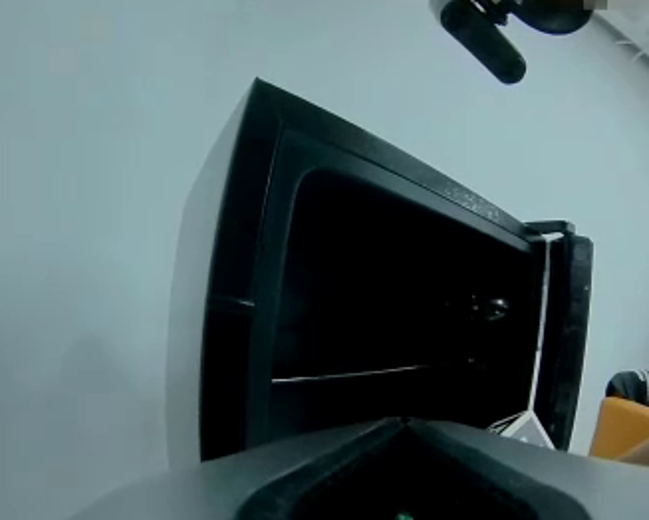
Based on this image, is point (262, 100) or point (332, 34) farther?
point (332, 34)

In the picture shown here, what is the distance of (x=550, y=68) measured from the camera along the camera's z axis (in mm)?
1011

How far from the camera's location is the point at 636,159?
3.361 feet

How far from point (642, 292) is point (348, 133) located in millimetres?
1839

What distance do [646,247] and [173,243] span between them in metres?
2.121

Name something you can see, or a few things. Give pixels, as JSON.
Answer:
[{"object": "orange seat", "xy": [642, 425]}, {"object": "open black fridge", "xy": [376, 336]}]

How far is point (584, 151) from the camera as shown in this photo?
100.7 cm

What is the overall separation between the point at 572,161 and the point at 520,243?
1207mm

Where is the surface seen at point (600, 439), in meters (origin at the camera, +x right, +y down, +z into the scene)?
(1.081, 0.761, 0.774)

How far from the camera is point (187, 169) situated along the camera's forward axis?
895mm

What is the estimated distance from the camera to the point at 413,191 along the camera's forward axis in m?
0.191

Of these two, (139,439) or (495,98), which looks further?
(495,98)

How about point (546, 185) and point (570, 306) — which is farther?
point (546, 185)

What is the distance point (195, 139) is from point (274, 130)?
901mm

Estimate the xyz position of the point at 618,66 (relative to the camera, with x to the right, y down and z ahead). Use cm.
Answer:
(165.0, -119.9, 103.9)

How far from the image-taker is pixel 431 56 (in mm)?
982

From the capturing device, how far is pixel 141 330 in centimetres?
80.0

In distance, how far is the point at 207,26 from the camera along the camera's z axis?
0.856 meters
